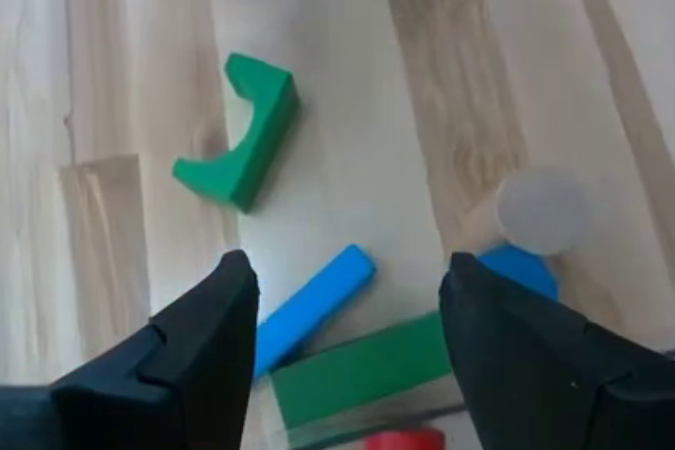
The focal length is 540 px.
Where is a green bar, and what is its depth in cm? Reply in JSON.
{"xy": [361, 371], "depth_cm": 20.7}
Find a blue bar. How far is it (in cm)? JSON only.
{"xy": [310, 306], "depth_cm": 20.7}
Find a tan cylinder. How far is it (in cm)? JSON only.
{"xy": [541, 209], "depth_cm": 17.3}
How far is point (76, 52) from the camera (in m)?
0.27
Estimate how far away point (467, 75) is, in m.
0.25
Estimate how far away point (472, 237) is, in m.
0.22
